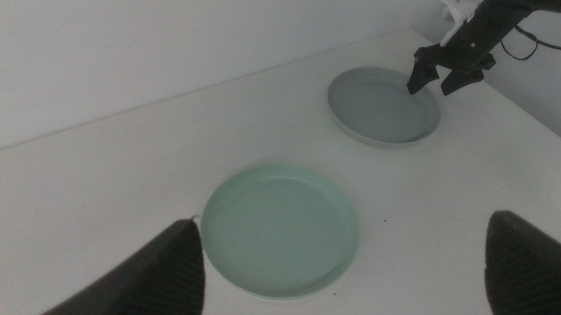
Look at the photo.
Which is the closer of the two, the grey bowl located at (382, 108) or the green bowl located at (279, 228)?
The green bowl

Is the grey bowl located at (382, 108) more than 30cm wide, edge to edge? (yes/no)
No

